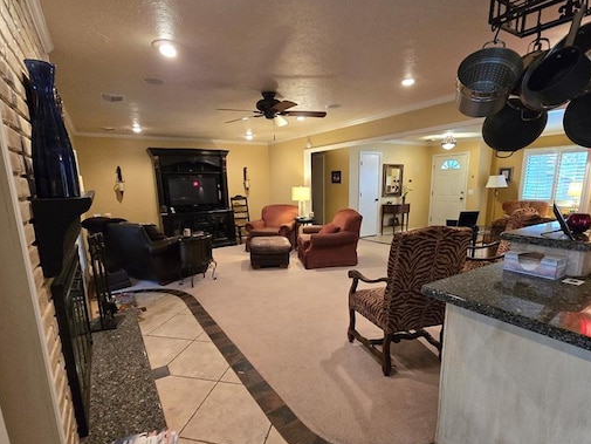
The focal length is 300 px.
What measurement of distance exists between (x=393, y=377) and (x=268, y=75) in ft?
9.60

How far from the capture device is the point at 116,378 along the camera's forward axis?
176 centimetres

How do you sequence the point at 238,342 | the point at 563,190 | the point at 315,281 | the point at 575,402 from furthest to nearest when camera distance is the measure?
the point at 563,190 > the point at 315,281 > the point at 238,342 > the point at 575,402

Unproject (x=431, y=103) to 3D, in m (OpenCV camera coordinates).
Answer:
(1.81, -1.56, 4.09)

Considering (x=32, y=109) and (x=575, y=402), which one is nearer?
(x=575, y=402)

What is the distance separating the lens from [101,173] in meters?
6.31

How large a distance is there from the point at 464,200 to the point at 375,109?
457cm

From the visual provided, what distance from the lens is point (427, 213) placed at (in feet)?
28.8

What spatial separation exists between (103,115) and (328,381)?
4.94m

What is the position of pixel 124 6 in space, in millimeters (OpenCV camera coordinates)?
(-1025, -1285, 1900)

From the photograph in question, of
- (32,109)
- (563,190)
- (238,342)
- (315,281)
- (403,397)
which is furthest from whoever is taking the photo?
(563,190)

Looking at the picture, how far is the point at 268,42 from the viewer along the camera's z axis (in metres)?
2.38

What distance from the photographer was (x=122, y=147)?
21.3 feet

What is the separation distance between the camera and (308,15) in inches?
79.3

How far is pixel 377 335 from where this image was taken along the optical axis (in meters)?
2.75

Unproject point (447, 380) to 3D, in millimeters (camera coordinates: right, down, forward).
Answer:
(787, 820, 1493)

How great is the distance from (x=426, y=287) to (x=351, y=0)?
5.57ft

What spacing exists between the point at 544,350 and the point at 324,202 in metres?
6.91

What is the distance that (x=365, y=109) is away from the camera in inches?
179

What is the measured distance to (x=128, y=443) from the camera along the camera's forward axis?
1.26 m

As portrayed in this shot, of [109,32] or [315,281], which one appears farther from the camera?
[315,281]

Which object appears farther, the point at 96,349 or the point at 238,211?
the point at 238,211

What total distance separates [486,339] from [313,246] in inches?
141
